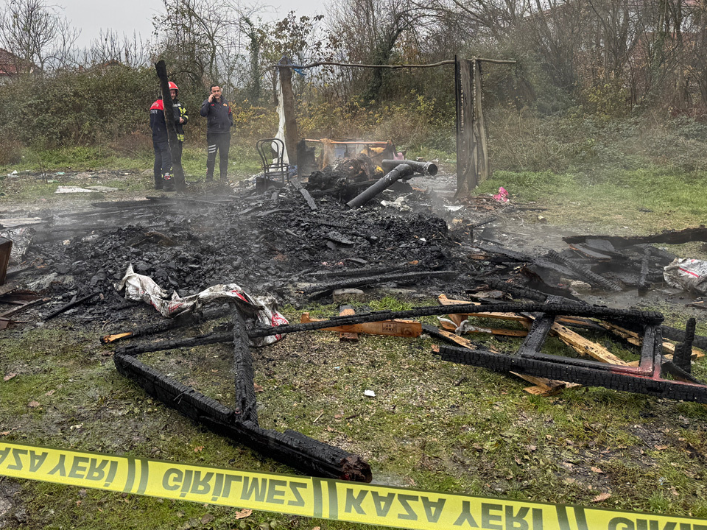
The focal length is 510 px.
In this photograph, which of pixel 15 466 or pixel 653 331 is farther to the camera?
pixel 653 331

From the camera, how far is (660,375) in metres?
3.48

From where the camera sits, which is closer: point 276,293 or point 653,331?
point 653,331

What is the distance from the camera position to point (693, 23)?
16332 millimetres

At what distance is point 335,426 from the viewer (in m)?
3.30

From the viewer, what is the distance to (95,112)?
18.3m

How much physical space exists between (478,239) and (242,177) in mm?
8291

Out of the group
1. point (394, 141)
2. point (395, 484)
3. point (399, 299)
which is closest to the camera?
point (395, 484)

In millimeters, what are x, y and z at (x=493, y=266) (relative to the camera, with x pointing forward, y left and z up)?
(6551, -1750, -22)

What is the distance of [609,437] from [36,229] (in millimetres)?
8570

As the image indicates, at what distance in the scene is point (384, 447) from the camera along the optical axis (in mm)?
3095

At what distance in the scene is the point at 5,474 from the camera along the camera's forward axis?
202 centimetres

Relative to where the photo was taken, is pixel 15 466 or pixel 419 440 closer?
pixel 15 466

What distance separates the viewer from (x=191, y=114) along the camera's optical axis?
1967 cm

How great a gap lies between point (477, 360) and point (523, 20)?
64.6 feet

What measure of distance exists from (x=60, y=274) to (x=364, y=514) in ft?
18.6

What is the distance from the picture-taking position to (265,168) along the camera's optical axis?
11585mm

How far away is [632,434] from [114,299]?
483 cm

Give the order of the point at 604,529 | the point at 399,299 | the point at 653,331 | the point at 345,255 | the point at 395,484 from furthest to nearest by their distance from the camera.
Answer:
the point at 345,255
the point at 399,299
the point at 653,331
the point at 395,484
the point at 604,529

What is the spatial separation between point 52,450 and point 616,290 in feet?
19.0

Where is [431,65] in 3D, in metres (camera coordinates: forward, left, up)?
(10.54, -1.57, 4.07)

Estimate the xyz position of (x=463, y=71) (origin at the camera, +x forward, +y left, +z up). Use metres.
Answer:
(10.62, -2.23, 3.98)

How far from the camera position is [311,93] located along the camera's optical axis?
839 inches
